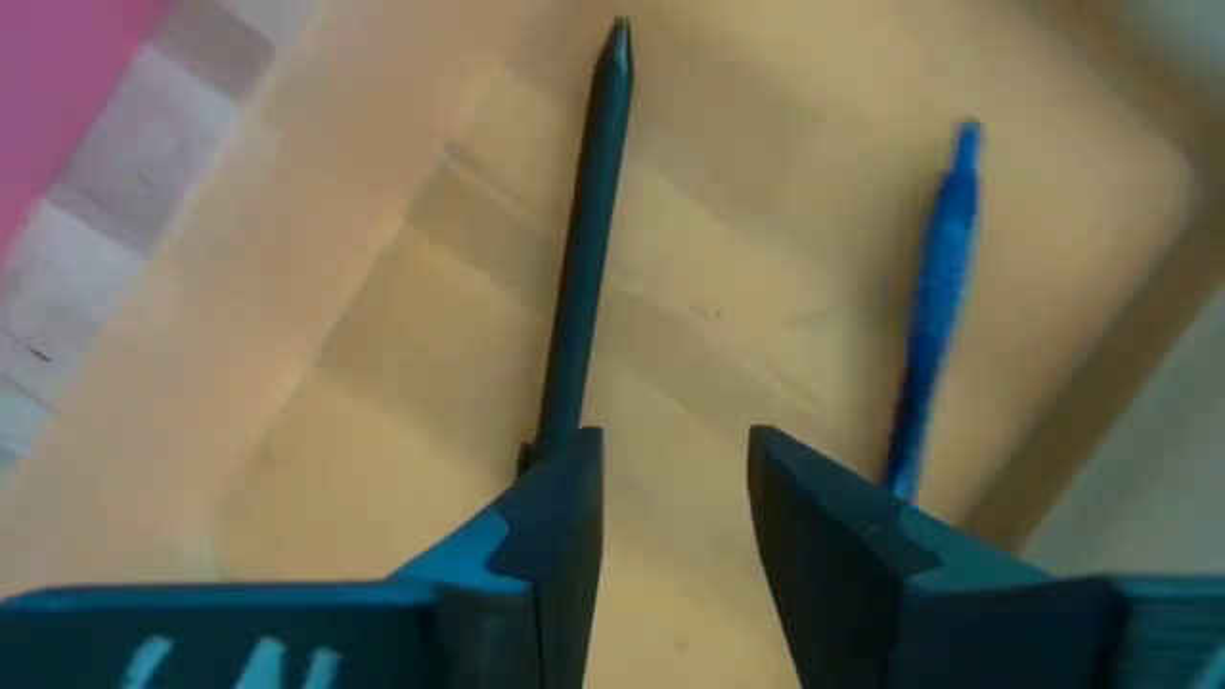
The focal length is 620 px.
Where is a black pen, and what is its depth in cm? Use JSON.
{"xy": [584, 268], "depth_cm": 15.2}
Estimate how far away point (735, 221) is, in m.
0.159
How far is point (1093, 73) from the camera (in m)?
0.158
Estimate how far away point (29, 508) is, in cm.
15.5
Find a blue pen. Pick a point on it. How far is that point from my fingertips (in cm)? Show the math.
Where the fingertips would meet: at (682, 452), depth ~ 10.9 cm
Blue pen: at (938, 305), depth ~ 16.4 cm
Forward = object depth - fingertip depth = 16.4 - 10.9 = 5.5 cm
Right of the fingertips ~ 7.3 cm
Down from the fingertips ~ -2.9 cm
Distance = sqrt(forward**2 + right**2 + down**2) = sqrt(5.5**2 + 7.3**2 + (-2.9)**2) = 9.6 cm
